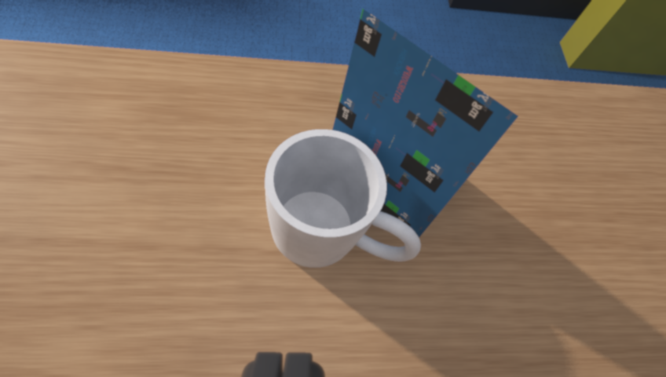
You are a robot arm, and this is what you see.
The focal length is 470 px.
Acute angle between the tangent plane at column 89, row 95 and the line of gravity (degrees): 90°
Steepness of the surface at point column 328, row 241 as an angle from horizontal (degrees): 88°
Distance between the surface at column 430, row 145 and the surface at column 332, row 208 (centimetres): 11.0 cm
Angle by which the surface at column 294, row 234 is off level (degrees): 88°
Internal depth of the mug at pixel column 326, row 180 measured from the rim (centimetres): 7.0 cm
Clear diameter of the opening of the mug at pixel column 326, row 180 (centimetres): 6.6 cm
